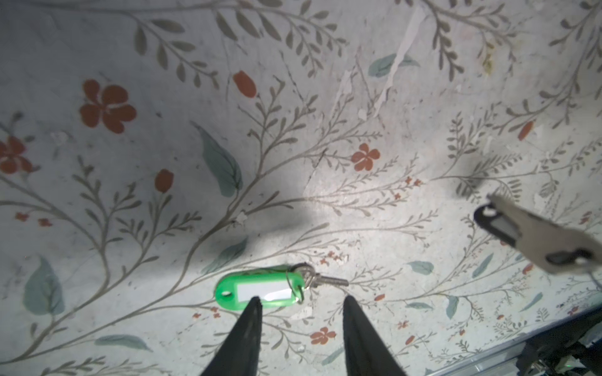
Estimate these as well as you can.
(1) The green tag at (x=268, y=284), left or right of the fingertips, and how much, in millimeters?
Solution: 17 millimeters to the left.
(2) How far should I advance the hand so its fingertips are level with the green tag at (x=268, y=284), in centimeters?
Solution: Roughly 2.1 centimeters.
